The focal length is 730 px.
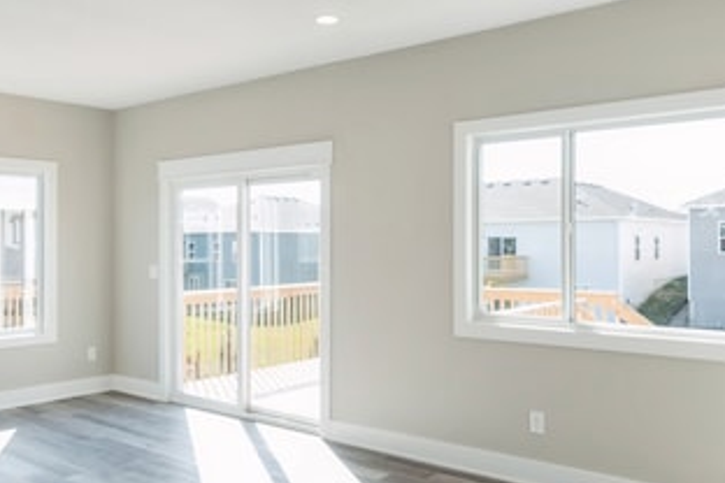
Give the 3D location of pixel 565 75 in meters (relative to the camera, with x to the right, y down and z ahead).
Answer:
(1.17, -0.99, 4.52)

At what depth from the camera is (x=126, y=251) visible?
6957mm

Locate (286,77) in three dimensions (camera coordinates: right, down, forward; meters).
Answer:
(-0.62, -1.31, 5.77)

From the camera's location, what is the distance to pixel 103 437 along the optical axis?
5.30m

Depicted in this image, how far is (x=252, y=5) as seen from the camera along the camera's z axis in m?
4.11

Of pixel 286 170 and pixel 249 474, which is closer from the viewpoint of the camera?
pixel 249 474

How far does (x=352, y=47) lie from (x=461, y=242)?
5.08 feet

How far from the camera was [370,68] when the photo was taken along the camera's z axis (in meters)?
5.30

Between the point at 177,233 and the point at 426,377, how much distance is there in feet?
9.35

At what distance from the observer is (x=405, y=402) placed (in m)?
5.10

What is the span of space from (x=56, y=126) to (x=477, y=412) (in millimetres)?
4558

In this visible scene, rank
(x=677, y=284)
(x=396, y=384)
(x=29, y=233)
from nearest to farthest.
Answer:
1. (x=677, y=284)
2. (x=396, y=384)
3. (x=29, y=233)

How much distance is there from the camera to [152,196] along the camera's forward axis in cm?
673

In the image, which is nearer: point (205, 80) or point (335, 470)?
point (335, 470)

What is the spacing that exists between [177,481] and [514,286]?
8.05 feet

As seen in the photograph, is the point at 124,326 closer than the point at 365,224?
No

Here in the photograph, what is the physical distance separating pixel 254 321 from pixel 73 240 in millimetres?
2058

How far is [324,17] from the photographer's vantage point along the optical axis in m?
4.38

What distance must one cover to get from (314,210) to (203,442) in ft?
6.43

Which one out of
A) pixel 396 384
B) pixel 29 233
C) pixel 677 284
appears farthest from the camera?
pixel 29 233

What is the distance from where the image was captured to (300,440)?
5430 millimetres

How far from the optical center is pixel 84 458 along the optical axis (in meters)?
4.77

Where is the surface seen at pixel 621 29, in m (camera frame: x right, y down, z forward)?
(1.42, -1.20, 4.34)
